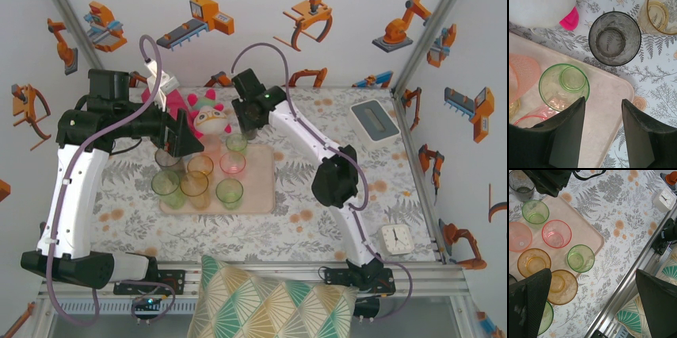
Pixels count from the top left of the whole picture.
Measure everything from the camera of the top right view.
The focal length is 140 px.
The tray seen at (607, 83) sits 5.2 in from the gripper's fingertips.
